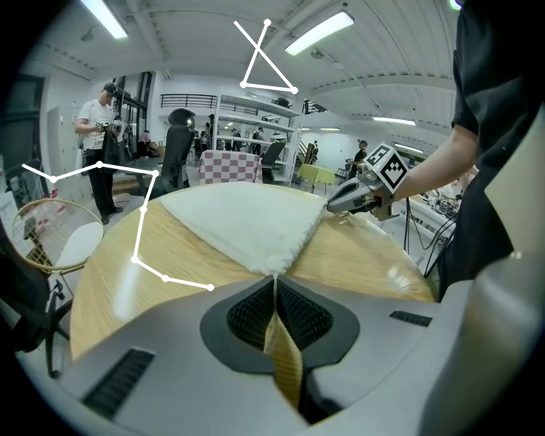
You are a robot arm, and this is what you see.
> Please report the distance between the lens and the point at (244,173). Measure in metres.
Roughly 1.392 meters from the viewpoint.
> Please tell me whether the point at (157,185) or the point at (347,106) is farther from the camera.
I'd go with the point at (347,106).
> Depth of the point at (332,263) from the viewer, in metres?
About 0.169 meters from the camera.
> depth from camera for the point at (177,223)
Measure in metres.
I'd say 0.178 meters.
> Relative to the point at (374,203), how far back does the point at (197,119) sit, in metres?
About 5.600 meters further away.
